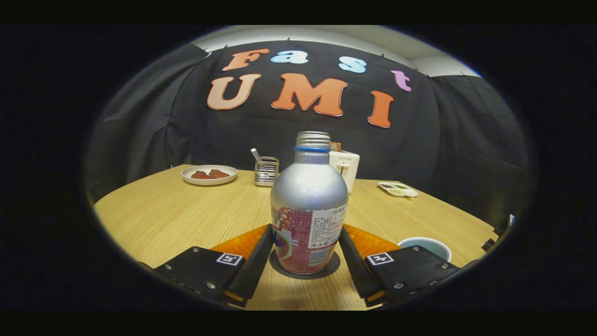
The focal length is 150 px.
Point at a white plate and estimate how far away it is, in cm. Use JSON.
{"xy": [208, 181], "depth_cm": 42.0}
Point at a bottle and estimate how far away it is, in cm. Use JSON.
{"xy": [309, 192], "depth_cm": 10.5}
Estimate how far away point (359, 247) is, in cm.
9.9
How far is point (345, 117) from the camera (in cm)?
78.6
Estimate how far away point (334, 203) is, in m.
0.108
